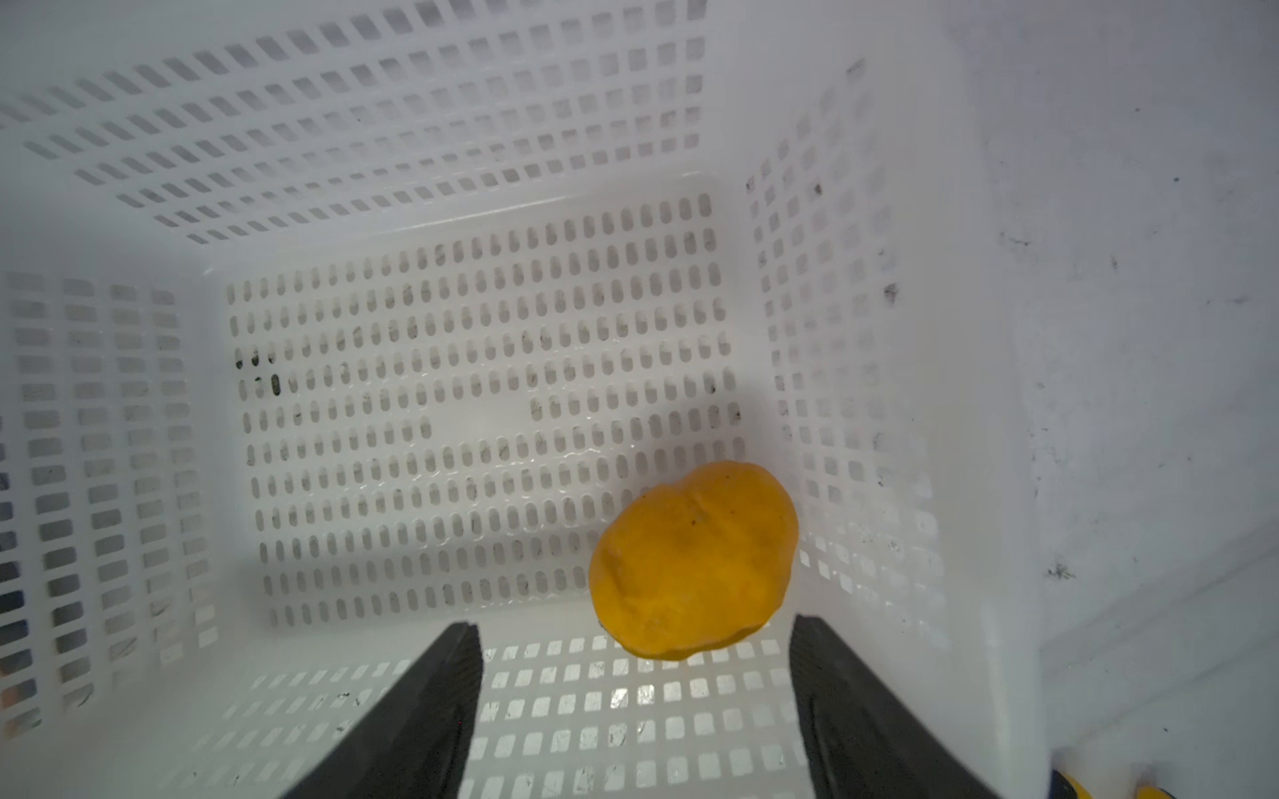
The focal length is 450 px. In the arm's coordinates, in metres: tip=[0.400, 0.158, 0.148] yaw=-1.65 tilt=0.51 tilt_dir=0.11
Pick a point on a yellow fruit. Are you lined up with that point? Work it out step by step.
Yellow fruit: at (690, 561)
Spot straight below the gripper: (647, 541)
Gap right in the image ~ 0.015 m
Gap up in the image ~ -0.005 m
Image right, in the arm's axes = (cos(yaw), sin(yaw)) = (cos(-1.65), sin(-1.65)) = (-0.079, -0.997)
Image up, in the arm's axes = (-sin(yaw), cos(yaw)) = (0.997, -0.079)
Move = gap right * image right + gap up * image up = 0.015 * (-0.079, -0.997) + (-0.005) * (0.997, -0.079) = (-0.006, -0.015) m
Goal = tip + move = (0.400, 0.158) + (-0.006, -0.015) = (0.394, 0.143) m
Length of the move = sqrt((-0.006)**2 + (-0.015)**2) = 0.016 m
Lined up (within 0.02 m)? 0.016 < 0.02, so yes
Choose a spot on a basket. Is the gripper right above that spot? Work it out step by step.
Basket: at (433, 267)
Spot straight below the gripper: (647, 541)
Gap right in the image ~ -0.111 m
Gap up in the image ~ 0.112 m
Image right, in the arm's axes = (cos(yaw), sin(yaw)) = (cos(-1.65), sin(-1.65)) = (-0.079, -0.997)
Image up, in the arm's axes = (-sin(yaw), cos(yaw)) = (0.997, -0.079)
Move = gap right * image right + gap up * image up = -0.111 * (-0.079, -0.997) + 0.112 * (0.997, -0.079) = (0.120, 0.102) m
Goal = tip + move = (0.400, 0.158) + (0.120, 0.102) = (0.520, 0.260) m
Length of the move = sqrt(0.120**2 + 0.102**2) = 0.157 m
Lined up (within 0.02 m)? 0.157 >= 0.02, so no
